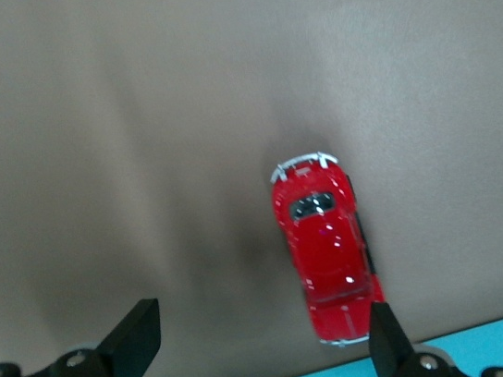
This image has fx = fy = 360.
hand lateral shift for the toy @ <314, 207>:
1in to the right
gripper-frame up/down to the toy @ <314, 207>:
2in up
